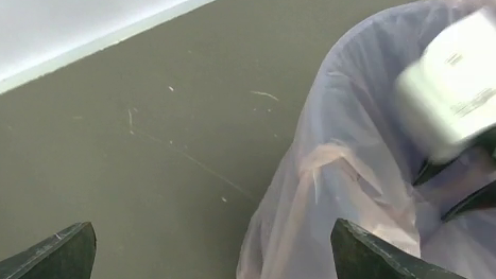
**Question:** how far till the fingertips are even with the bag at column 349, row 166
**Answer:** Around 7.4 cm.

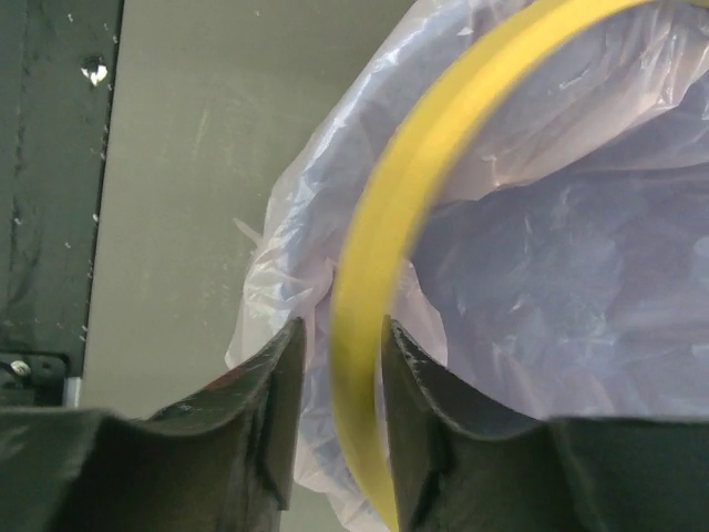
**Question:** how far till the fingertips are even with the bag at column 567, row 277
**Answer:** Around 10.3 cm.

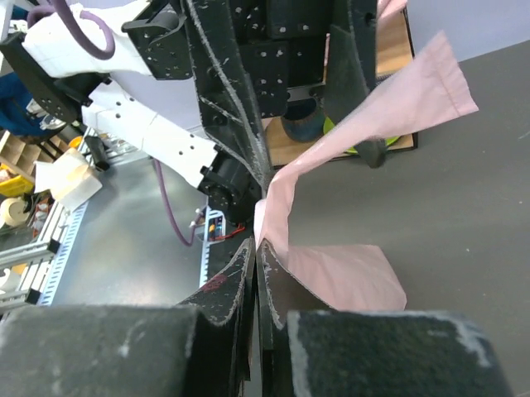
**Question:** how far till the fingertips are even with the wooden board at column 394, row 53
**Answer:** Around 39.0 cm.

